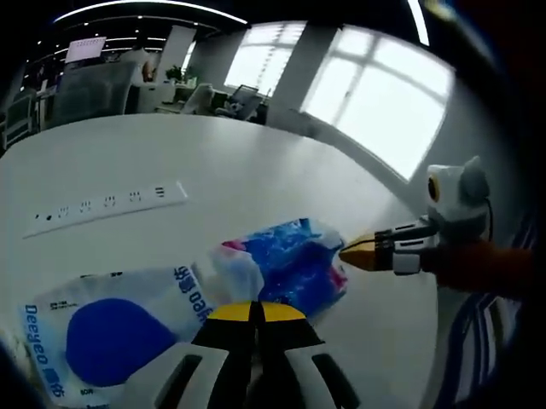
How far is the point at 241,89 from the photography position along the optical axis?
220.8cm

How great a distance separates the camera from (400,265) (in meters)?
0.127

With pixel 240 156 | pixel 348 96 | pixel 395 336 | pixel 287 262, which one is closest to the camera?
pixel 287 262

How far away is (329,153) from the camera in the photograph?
0.817 meters

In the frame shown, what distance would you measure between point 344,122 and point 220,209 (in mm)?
2325

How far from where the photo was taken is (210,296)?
0.152 metres

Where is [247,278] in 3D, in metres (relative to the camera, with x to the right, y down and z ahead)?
(-0.012, 0.045, 0.121)

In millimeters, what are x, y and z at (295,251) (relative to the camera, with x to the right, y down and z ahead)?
(23, 29, 137)

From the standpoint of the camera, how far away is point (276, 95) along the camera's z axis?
2.536m

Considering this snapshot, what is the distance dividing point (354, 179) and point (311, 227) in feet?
1.924

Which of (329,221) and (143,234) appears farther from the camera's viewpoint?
(329,221)

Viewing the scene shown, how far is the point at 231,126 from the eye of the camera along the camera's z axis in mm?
624

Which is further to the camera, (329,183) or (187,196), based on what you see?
(329,183)

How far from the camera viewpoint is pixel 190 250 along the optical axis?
19.6 centimetres

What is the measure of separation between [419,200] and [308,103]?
200.7 centimetres

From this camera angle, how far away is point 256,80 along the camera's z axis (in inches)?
110.26

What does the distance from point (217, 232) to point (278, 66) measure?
11.098 feet
